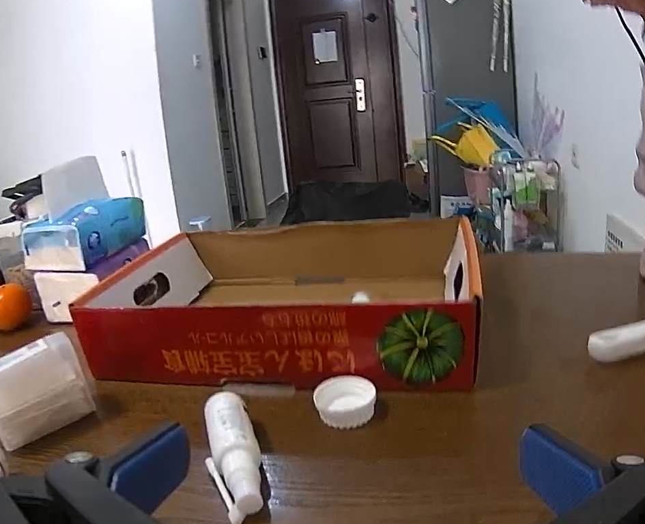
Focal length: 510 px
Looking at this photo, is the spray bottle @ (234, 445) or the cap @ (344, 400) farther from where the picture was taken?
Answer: The cap
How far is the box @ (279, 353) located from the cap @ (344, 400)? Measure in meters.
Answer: 0.06 meters
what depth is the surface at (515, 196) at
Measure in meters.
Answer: 1.90 meters
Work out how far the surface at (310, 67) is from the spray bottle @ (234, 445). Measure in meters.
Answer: 4.85 meters
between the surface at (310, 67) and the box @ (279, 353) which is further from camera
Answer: The surface at (310, 67)
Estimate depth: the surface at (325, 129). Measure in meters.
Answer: 4.87 meters
